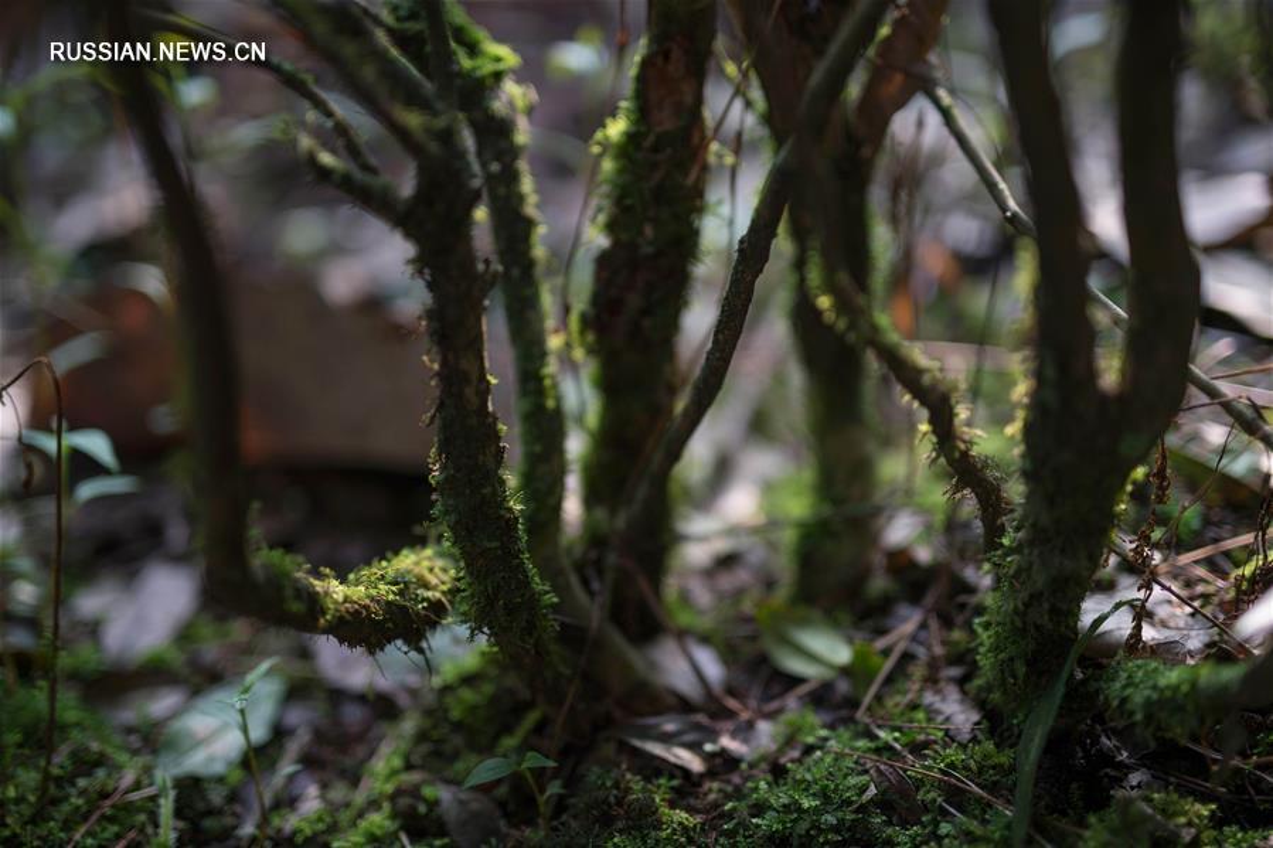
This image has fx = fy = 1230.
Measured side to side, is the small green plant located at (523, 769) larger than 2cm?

Yes.

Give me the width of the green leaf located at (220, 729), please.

Approximately 3.7cm.

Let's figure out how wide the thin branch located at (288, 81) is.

Approximately 0.8cm.

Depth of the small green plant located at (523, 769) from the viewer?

Approximately 48.9cm.

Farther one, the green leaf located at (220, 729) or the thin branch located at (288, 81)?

The green leaf.

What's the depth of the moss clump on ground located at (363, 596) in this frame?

Approximately 47.9cm.

